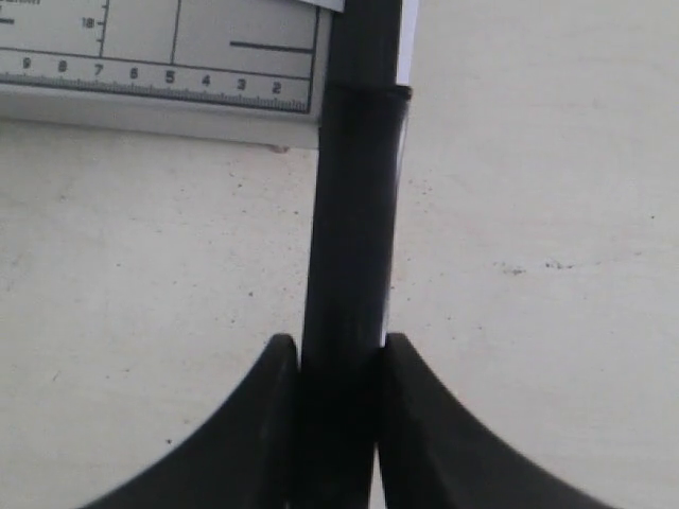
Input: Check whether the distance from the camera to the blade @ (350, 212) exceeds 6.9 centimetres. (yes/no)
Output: Yes.
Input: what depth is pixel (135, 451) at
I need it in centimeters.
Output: That's 17.9 centimetres.
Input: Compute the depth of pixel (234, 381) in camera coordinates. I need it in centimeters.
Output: The depth is 18.1 centimetres.
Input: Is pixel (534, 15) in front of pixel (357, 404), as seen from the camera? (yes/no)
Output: No.
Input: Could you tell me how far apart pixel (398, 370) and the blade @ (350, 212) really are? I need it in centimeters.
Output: Roughly 3.2 centimetres in a straight line.
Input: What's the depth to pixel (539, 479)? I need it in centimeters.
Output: 6.3 centimetres from the camera.
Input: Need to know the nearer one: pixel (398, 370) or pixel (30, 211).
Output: Pixel (398, 370) is the nearer one.
